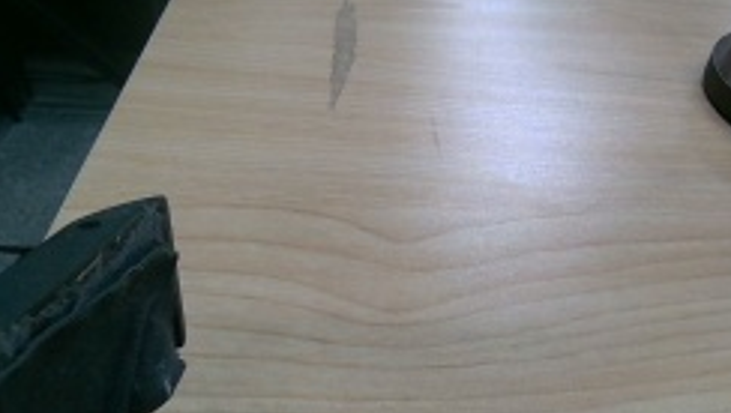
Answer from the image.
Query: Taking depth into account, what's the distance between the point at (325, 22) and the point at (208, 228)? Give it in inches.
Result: 5.3 in
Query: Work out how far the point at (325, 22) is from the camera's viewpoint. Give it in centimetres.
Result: 28.3 cm
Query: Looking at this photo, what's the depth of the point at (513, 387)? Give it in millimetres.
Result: 146 mm
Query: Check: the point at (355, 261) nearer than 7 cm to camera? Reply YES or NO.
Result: NO
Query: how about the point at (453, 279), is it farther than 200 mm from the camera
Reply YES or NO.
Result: NO
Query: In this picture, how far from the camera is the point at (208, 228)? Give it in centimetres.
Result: 18.2 cm
